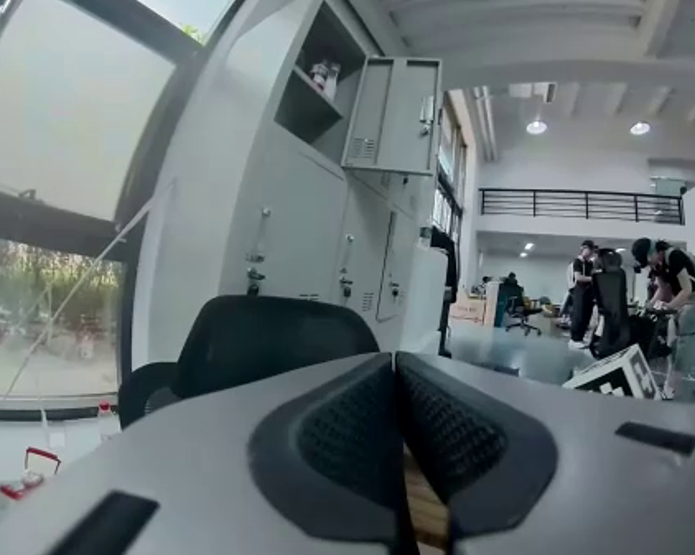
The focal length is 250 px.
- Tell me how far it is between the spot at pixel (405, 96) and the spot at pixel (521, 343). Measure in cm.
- 406.5 centimeters.
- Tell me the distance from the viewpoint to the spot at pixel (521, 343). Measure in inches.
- 132.0 inches.
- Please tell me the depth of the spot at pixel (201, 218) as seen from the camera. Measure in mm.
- 511 millimeters.
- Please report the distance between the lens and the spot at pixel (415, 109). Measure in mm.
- 608 millimeters.
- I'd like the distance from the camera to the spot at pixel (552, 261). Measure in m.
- 4.591 meters.
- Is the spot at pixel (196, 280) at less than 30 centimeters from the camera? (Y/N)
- N.
